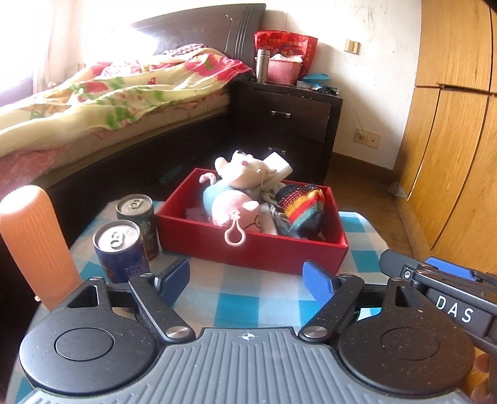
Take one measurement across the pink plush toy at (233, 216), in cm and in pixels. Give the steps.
Real size ≈ 5.8 cm
Endpoints: (220, 226), (256, 201)
Apparent size = √((256 - 220)² + (226 - 201)²) = 44 px
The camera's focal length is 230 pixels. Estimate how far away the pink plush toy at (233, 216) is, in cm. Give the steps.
Distance = focal length · real size / apparent size = 230 · 5.8 / 44 = 30.3 cm
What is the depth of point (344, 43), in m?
0.993
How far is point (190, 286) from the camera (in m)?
0.293
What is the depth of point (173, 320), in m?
0.066
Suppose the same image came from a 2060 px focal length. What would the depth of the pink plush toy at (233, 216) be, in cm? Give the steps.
Distance = focal length · real size / apparent size = 2060 · 5.8 / 44 = 271.5 cm
